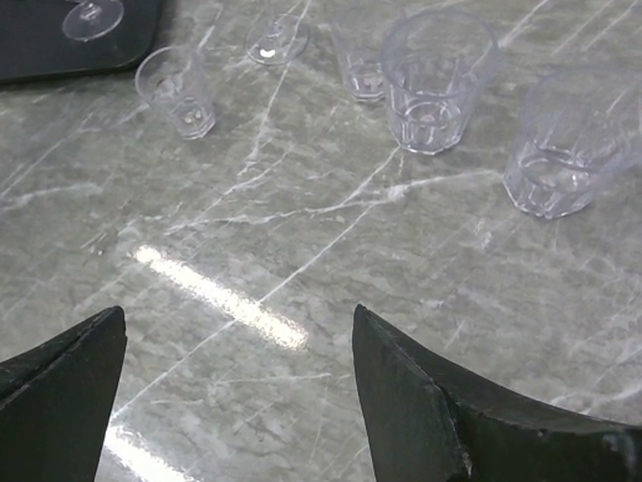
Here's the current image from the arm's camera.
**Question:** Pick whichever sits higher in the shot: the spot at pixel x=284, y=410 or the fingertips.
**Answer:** the fingertips

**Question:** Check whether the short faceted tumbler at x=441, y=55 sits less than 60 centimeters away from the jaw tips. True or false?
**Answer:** true

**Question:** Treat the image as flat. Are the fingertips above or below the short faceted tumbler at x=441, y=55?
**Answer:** below

